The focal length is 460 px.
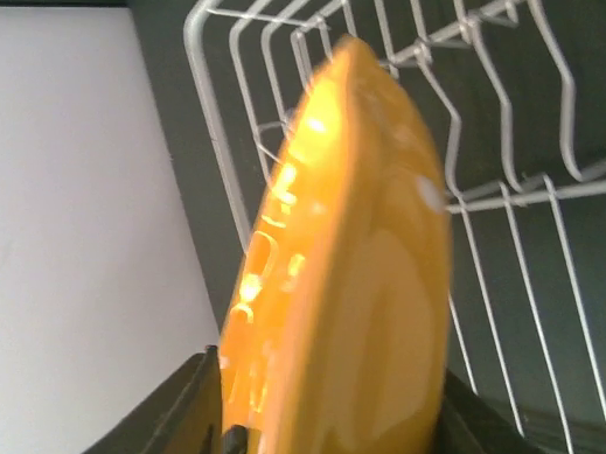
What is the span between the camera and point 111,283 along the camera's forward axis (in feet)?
2.540

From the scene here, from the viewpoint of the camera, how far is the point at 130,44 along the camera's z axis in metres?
0.818

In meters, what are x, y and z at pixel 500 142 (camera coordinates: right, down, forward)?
(0.128, -0.055, 0.295)

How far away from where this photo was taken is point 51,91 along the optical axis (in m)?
0.742

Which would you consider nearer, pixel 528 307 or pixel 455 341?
pixel 528 307

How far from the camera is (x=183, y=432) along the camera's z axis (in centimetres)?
7.2

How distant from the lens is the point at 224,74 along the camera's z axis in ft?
1.822

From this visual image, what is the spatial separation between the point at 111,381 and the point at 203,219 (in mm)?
315

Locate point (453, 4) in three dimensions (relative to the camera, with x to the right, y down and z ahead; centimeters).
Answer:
(9.9, -14.6, 29.4)

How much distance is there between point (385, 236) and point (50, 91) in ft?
2.705

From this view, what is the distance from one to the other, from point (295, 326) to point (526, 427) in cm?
34.1

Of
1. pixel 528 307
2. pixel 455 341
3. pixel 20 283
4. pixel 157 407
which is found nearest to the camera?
pixel 157 407

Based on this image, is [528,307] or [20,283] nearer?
[528,307]

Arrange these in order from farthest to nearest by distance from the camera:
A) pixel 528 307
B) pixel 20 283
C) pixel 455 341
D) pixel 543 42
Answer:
pixel 20 283 → pixel 455 341 → pixel 528 307 → pixel 543 42

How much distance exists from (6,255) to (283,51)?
1.782 feet

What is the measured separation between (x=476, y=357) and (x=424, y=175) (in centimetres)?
31.7

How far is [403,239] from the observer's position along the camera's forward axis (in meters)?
0.076

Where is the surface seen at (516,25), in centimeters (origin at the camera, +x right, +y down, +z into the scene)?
(12.6, -11.9, 26.6)

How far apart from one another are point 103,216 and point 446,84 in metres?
0.641

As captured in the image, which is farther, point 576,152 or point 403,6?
point 403,6

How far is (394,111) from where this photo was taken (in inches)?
3.42

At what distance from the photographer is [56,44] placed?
749 mm

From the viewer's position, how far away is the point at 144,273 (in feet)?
2.640
